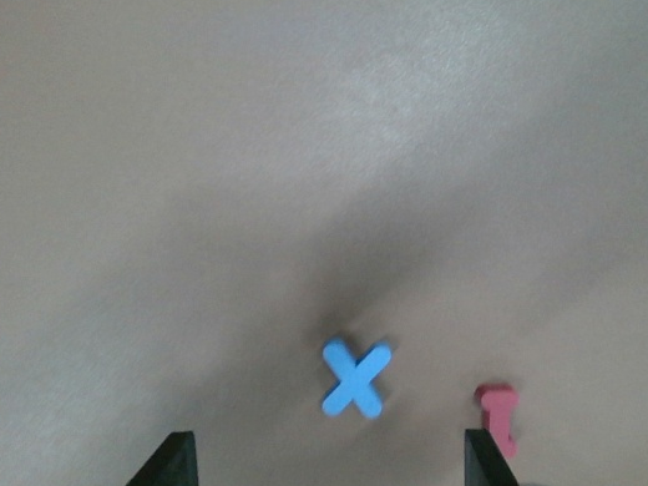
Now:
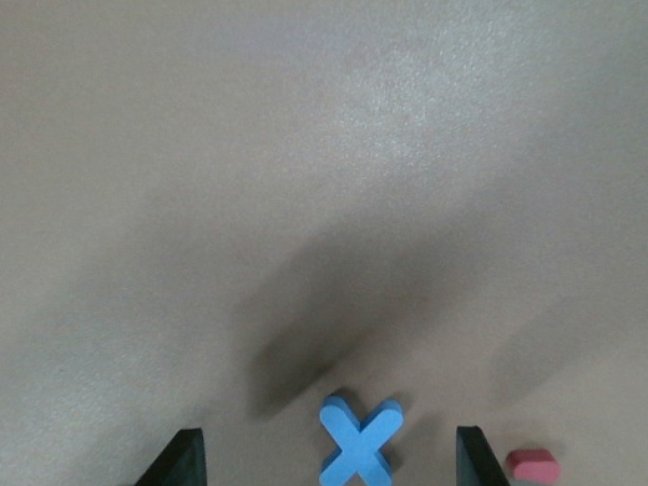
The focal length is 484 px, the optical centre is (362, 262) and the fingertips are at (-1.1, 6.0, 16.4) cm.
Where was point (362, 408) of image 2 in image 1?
[357, 347]
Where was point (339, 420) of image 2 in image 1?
[339, 357]
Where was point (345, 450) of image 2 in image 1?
[343, 381]
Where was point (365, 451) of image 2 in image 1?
[360, 382]
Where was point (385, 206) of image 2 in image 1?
[377, 181]
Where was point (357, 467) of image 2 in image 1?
[353, 396]
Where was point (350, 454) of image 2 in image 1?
[348, 385]
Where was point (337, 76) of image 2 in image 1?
[339, 75]
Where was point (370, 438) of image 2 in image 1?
[364, 371]
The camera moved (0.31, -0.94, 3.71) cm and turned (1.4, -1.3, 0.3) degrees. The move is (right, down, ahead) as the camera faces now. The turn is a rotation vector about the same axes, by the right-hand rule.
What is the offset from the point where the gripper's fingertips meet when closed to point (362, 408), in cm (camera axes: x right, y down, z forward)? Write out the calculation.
In image 1: (357, 347)
Lens distortion: small
Corrected for the turn = (357, 347) rotated by (-1.4, 1.3, -0.3) degrees = (368, 359)
Disparity in y = 359 - 408 = -49 px
Pixels from centre = 359 - 262 = 97 px
Depth = (focal length * move down - pixels from centre * move ahead) / disparity = (484 * (-0.94) - 97 * 3.71) / (-49) = (-454.96 - 359.87) / (-49) = -814.83 / (-49) = 16.6 cm
Right of the camera = (x - centre x) * depth / focal length = (362 - 362) * 16.6 / 484 = 0.0 cm
Down from the camera = (y - centre y) * depth / focal length = (408 - 262) * 16.6 / 484 = 5.0 cm
From the fingertips = (right, down, depth) - fingertips = (0.0, 5.0, 16.6) - (-1.1, 6.0, 16.4) = (1.1, -1.0, 0.2) cm
Is that point where the fingertips would close? yes
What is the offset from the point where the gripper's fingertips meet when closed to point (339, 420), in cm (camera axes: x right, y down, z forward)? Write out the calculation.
In image 1: (339, 357)
Lens distortion: small
Corrected for the turn = (339, 357) rotated by (-1.4, 1.3, -0.3) degrees = (350, 369)
Disparity in y = 369 - 420 = -51 px
Pixels from centre = 369 - 262 = 107 px
Depth = (focal length * move down - pixels from centre * move ahead) / disparity = (484 * (-0.94) - 107 * 3.71) / (-51) = (-454.96 - 396.97) / (-51) = -851.93 / (-51) = 16.7 cm
Right of the camera = (x - centre x) * depth / focal length = (339 - 362) * 16.7 / 484 = -0.8 cm
Down from the camera = (y - centre y) * depth / focal length = (420 - 262) * 16.7 / 484 = 5.5 cm
From the fingertips = (right, down, depth) - fingertips = (-0.8, 5.5, 16.7) - (-1.1, 6.0, 16.4) = (0.3, -0.5, 0.3) cm
Is that point where the fingertips would close? yes
